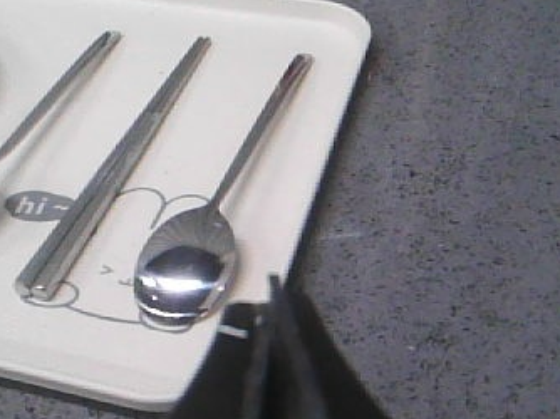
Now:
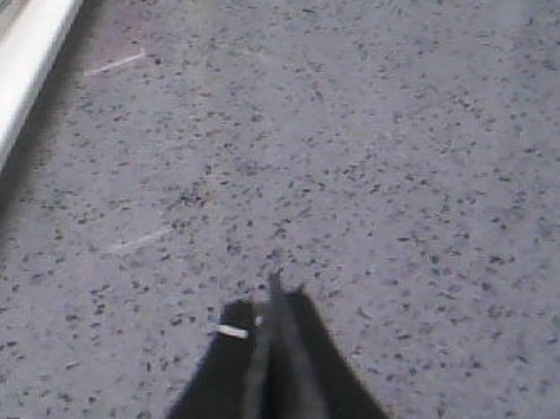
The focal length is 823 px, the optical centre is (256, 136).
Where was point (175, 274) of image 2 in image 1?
[421, 415]
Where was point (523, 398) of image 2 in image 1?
out of view
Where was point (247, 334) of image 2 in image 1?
on the gripper
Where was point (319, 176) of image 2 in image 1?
[551, 342]
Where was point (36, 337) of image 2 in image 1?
out of view
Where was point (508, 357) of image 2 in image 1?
out of view
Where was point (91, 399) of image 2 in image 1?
out of view
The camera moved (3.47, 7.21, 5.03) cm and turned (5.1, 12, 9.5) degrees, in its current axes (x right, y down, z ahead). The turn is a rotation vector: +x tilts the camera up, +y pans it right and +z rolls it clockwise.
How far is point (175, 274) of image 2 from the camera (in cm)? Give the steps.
In image 1: (421, 415)
Lens distortion: small
With the camera's turn undone = (421, 415) rotated by (-5.1, -12, -9.5) degrees = (300, 473)
Shift in y = 473 - 274 = 199 px
Pixels from centre = 473 - 136 = 337 px
Depth = (focal length × move down - pixels from centre × move ahead) / shift = (823 × 7.21 - 337 × 5.03) / 199 = (5933.83 - 1695.11) / 199 = 4238.72 / 199 = 21.3 cm
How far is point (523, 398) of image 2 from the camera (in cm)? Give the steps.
In image 1: out of view, so can't triangulate
Estimated depth ≈ 17.5 cm
